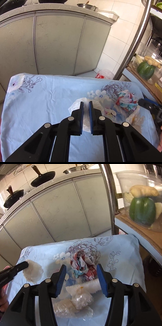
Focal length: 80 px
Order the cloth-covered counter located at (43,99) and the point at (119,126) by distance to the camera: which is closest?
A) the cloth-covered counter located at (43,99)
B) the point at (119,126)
B)
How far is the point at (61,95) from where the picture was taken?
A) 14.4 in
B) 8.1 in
B)
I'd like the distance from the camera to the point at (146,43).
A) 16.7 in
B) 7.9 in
A)
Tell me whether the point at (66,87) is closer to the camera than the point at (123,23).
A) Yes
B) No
A)
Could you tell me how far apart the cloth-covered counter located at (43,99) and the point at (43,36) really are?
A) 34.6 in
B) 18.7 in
B)
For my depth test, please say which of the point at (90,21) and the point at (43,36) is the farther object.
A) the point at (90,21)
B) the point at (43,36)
A)
